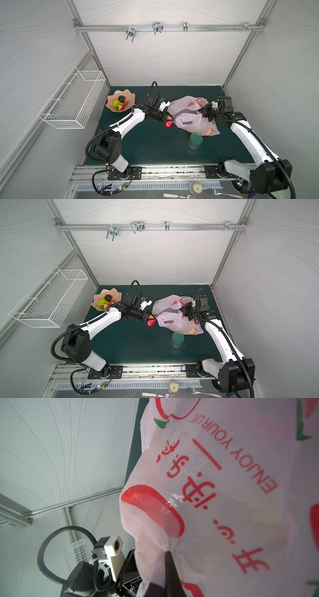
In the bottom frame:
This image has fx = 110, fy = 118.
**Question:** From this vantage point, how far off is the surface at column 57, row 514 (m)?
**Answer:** 0.712 m

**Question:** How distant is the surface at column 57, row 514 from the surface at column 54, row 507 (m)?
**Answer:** 0.046 m

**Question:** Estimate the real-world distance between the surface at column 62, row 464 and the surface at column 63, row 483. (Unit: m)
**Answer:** 0.141 m

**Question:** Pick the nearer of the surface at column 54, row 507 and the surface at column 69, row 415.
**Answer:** the surface at column 69, row 415

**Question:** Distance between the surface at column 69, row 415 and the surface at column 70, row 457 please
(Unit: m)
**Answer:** 0.185 m

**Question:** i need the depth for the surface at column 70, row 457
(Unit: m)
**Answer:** 0.496 m

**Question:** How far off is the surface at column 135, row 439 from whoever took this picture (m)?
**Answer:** 0.546 m

